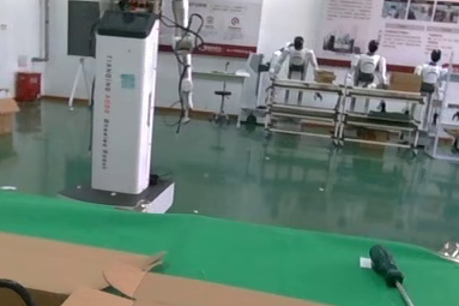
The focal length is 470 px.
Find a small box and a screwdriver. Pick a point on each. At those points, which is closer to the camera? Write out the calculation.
Small box: at (404, 82), depth ≈ 618.1 cm
Screwdriver: at (382, 262), depth ≈ 65.9 cm
Compare the depths: 65.9 < 618.1
Closer: screwdriver
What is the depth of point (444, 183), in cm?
484.6
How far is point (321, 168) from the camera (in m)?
4.940
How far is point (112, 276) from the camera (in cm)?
45.2
